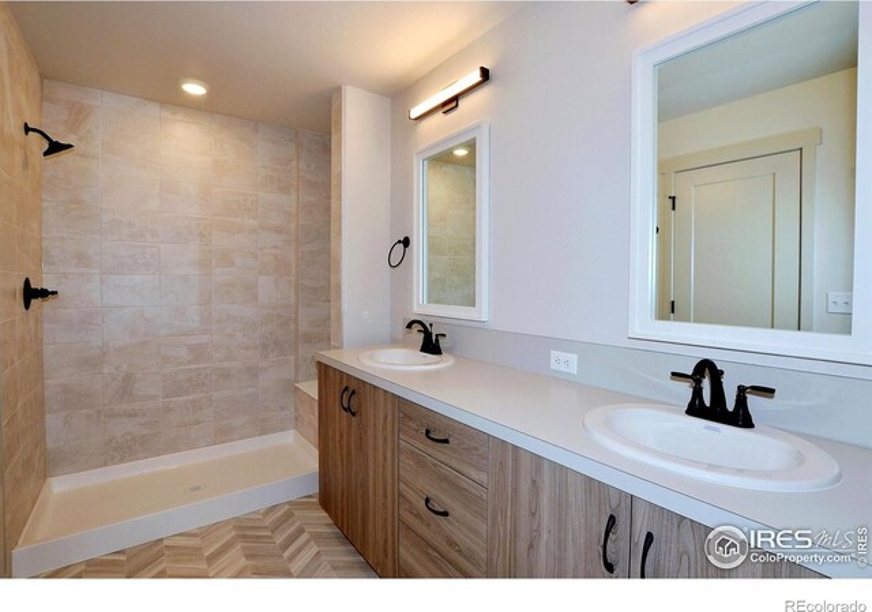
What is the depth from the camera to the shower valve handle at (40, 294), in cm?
205.7
